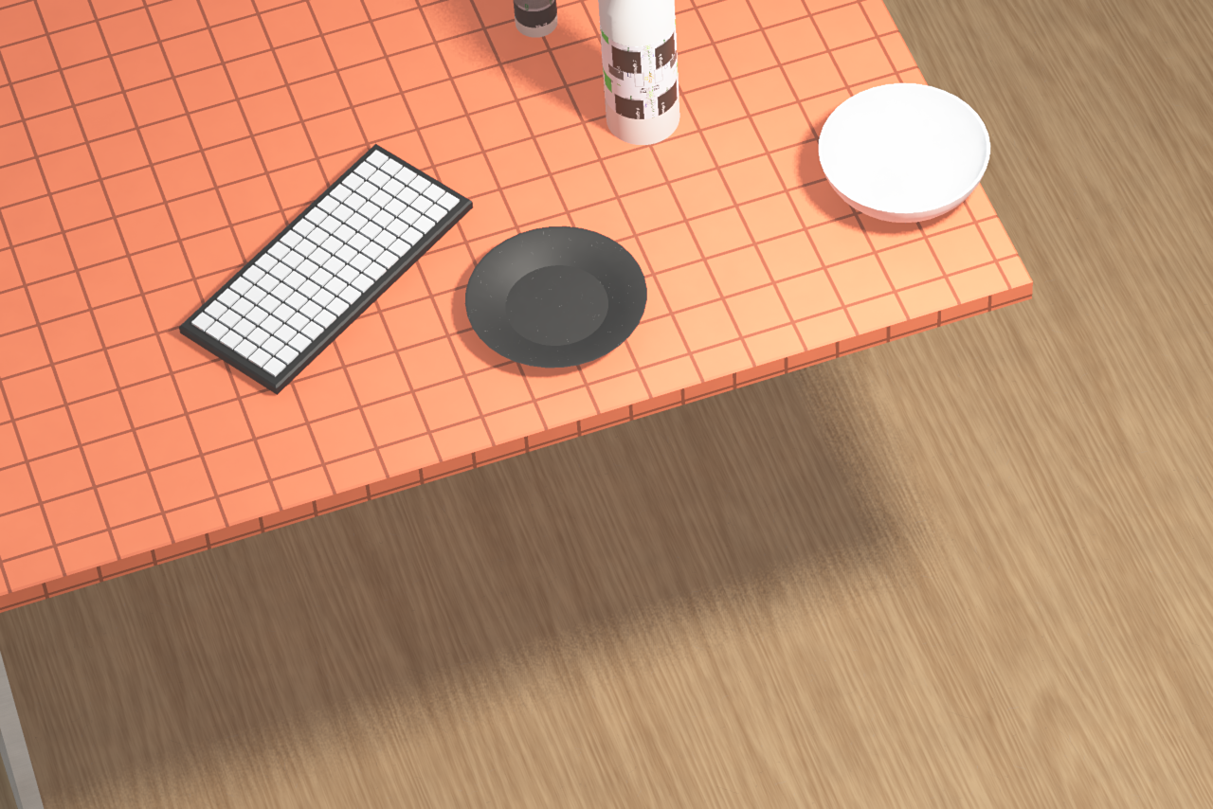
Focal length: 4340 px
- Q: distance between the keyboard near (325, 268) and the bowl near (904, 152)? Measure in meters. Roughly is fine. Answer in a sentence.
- Measured point to point, the keyboard near (325, 268) and the bowl near (904, 152) are 0.6 metres apart.
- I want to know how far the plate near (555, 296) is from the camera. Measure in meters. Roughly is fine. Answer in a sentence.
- In camera coordinates, the plate near (555, 296) has a depth of 4.3 metres.
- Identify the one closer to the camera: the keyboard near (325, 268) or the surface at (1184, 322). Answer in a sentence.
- Of the surface at (1184, 322) and the keyboard near (325, 268), the one nearer the lens is the keyboard near (325, 268).
